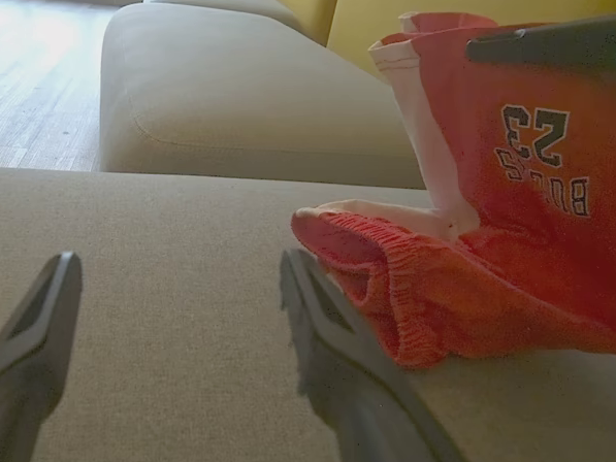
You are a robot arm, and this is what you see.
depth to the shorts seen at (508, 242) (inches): 12.2
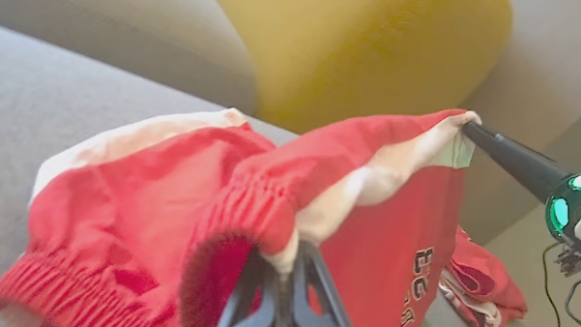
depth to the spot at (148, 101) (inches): 13.9
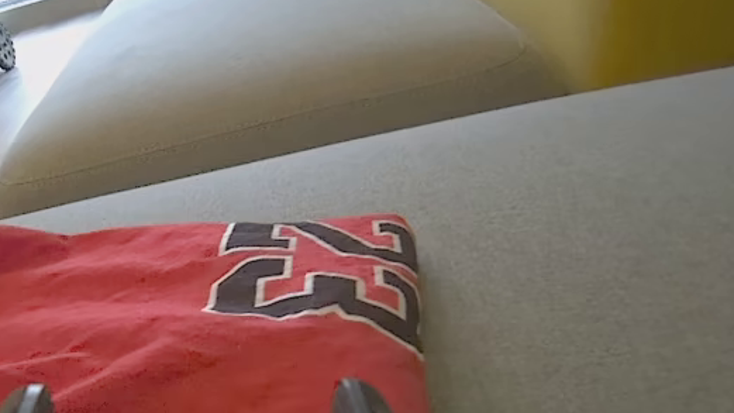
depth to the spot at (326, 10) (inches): 35.0
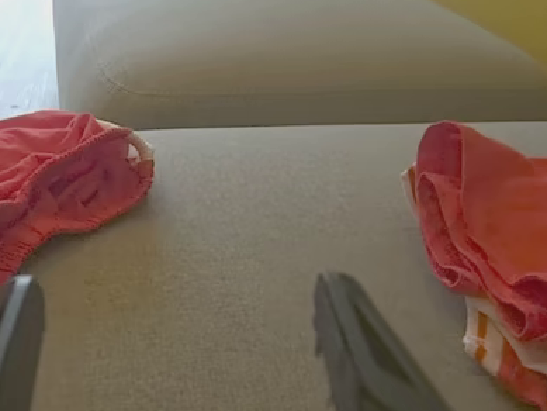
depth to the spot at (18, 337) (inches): 3.4
